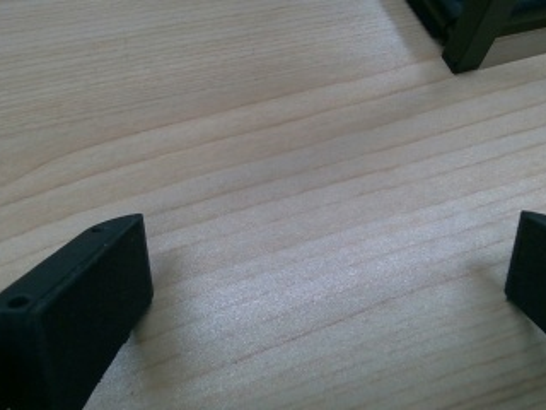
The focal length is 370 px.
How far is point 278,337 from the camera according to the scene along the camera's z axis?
0.245 ft

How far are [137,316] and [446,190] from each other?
7.3 cm

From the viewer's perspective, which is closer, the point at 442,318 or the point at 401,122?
the point at 442,318

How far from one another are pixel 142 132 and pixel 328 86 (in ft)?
0.17

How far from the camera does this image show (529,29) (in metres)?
0.11

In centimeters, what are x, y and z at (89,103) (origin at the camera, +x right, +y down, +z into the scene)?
(-5.1, -2.8, 10.4)

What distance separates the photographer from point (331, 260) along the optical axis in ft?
0.27

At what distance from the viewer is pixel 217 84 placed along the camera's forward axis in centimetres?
10.6

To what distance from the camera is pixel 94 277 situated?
0.06 meters

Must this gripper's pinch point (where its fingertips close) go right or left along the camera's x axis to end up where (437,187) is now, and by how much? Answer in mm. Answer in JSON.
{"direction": "right", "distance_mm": 26}

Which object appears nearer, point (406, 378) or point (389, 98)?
point (406, 378)

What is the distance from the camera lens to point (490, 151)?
92 mm

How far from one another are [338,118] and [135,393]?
78 millimetres

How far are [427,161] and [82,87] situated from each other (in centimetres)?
9.7

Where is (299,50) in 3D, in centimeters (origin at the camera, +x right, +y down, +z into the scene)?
(0.8, -4.6, 11.1)

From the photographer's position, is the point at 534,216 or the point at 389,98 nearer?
the point at 534,216

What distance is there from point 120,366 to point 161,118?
0.06m

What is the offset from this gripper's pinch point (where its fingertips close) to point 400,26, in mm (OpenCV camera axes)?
(25, -64, 1)

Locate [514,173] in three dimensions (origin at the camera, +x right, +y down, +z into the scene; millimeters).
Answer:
(60, -8, 89)

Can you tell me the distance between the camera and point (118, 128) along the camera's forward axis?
0.10 m

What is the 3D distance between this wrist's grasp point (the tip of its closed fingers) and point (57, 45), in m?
0.10

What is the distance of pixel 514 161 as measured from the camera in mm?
91

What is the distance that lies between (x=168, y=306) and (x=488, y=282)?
0.225 feet

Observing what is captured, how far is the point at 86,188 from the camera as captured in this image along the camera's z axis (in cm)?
9.2

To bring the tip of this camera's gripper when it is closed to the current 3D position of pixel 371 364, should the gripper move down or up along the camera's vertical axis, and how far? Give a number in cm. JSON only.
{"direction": "down", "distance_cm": 2.4}
